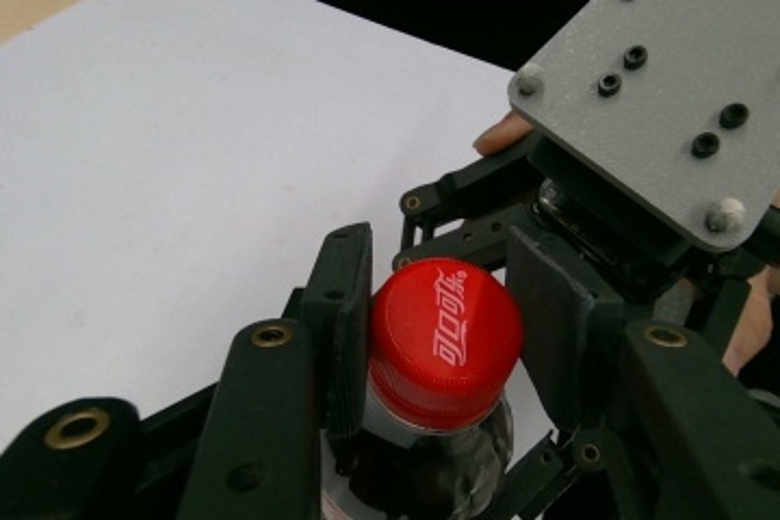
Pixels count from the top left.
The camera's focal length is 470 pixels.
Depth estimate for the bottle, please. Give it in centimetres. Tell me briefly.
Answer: 11.5cm, roughly.
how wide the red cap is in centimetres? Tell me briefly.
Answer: Just about 2.8cm.
